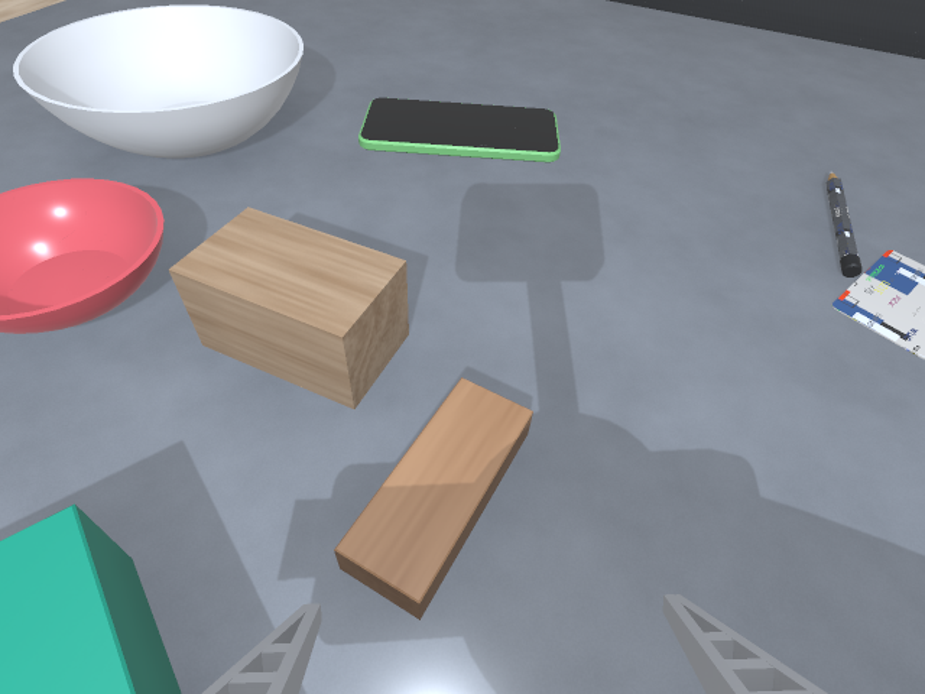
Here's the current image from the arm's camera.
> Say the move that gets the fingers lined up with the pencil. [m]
0.243 m right, 0.117 m up.
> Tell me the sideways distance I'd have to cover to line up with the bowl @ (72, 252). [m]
0.228 m left.
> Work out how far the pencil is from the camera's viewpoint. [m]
0.361 m.
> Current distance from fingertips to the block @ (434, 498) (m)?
0.059 m.
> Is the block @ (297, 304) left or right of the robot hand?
Left.
